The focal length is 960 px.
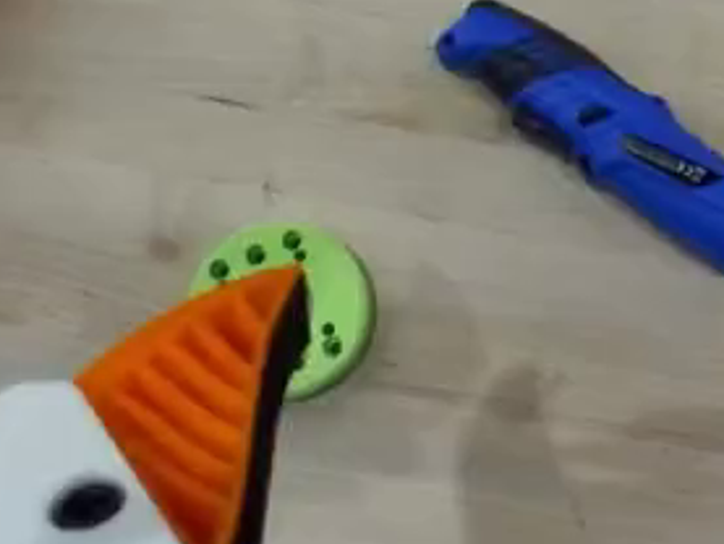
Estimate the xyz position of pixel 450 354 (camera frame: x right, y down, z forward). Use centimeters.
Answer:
(4.6, 4.2, 48.8)

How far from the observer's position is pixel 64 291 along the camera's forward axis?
0.529 m

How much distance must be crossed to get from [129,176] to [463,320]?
19.6 centimetres

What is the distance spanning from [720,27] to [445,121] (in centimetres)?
16.0

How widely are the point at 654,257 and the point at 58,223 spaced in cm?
31.5

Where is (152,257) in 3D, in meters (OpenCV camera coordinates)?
(-0.107, -0.008, 0.525)

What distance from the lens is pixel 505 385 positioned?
1.576ft

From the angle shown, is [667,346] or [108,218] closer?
[667,346]

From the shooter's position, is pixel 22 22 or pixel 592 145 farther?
pixel 22 22

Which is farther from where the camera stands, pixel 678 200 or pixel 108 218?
pixel 108 218

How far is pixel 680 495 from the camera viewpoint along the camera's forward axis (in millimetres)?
456

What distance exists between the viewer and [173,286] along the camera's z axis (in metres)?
0.520

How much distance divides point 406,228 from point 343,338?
6.9 centimetres

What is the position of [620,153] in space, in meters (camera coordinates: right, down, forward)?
(0.126, -0.058, 0.452)

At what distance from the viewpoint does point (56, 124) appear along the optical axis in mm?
549

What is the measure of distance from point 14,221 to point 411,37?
0.764 ft

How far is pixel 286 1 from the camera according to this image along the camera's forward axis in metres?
0.542

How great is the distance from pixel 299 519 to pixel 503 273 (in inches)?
6.24

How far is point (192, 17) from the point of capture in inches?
21.60

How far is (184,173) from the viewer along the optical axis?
1.742 ft

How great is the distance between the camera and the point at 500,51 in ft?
1.566
